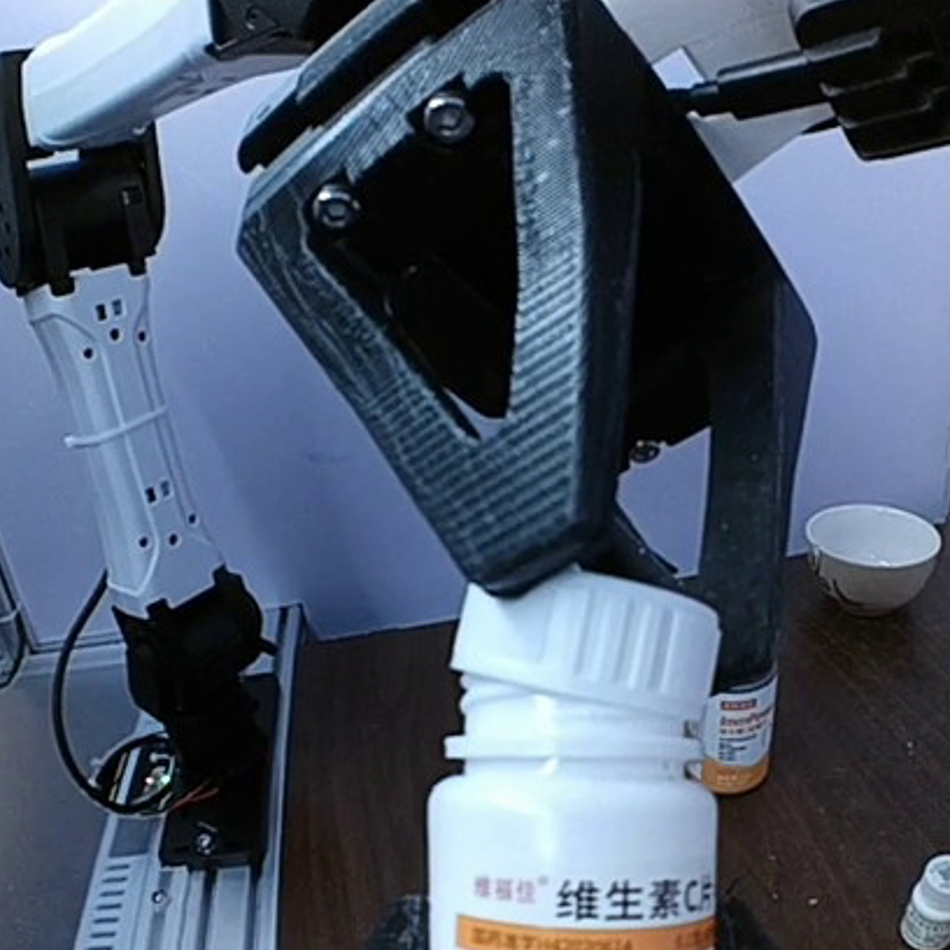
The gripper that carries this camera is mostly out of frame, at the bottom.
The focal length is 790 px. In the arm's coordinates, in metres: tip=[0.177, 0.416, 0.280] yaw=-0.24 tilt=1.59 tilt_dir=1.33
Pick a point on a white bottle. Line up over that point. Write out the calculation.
White bottle: at (573, 897)
Going straight down, the gripper lands at: (577, 941)
Gap right in the image: about 0.001 m
Gap up in the image: about -0.015 m (measured parallel to the ground, though from here the point appears above the landing spot)
Image right, in the arm's axes = (cos(yaw), sin(yaw)) = (cos(-0.24), sin(-0.24)) = (0.971, -0.238)
Image up, in the arm's axes = (-sin(yaw), cos(yaw)) = (0.238, 0.971)
Move = gap right * image right + gap up * image up = 0.001 * (0.971, -0.238) + (-0.015) * (0.238, 0.971) = (-0.003, -0.015) m
Goal = tip + move = (0.177, 0.416) + (-0.003, -0.015) = (0.174, 0.401) m
Distance to move = sqrt((-0.003)^2 + (-0.015)^2) = 0.015 m
Lined up before the move (within 0.02 m)? 0.015 < 0.02, so yes
